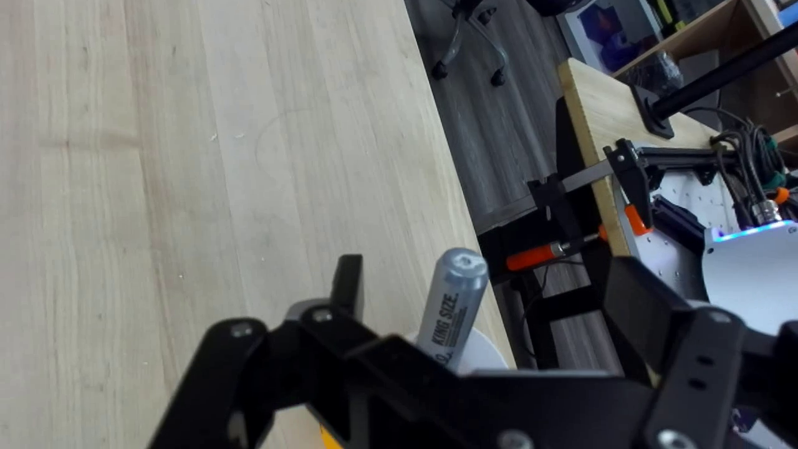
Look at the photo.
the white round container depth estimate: 0.220 m
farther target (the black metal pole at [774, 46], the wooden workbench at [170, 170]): the black metal pole
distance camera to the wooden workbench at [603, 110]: 0.609 m
